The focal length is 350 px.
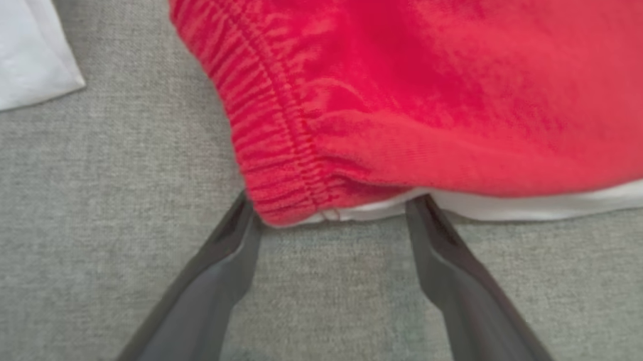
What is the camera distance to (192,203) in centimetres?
9.3

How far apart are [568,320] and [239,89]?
115 mm

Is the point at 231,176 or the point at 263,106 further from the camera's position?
the point at 231,176

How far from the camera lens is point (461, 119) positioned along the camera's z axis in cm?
8.0

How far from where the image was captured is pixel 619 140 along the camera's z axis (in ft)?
0.29

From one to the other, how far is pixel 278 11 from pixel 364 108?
0.03 meters

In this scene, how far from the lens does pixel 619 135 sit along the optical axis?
8.9 centimetres

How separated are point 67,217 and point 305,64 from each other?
72mm

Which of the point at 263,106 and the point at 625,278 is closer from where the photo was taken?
the point at 263,106

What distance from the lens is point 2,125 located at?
9.1 centimetres

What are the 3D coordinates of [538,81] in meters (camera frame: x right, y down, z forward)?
(0.052, -0.024, 0.081)

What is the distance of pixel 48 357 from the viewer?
0.258 ft

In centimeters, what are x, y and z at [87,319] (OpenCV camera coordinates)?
(-5.7, 3.4, 8.2)

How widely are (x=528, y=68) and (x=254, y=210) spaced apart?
0.245ft

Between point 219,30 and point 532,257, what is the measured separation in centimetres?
10.7

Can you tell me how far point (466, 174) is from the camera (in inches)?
2.94

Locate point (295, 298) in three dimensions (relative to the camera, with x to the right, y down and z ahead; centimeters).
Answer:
(-0.7, 3.1, 9.1)

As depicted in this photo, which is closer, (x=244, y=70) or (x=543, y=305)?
(x=244, y=70)

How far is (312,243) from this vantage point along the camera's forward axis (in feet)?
0.31

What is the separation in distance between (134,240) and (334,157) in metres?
0.06

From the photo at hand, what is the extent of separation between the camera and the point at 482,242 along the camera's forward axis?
0.337ft
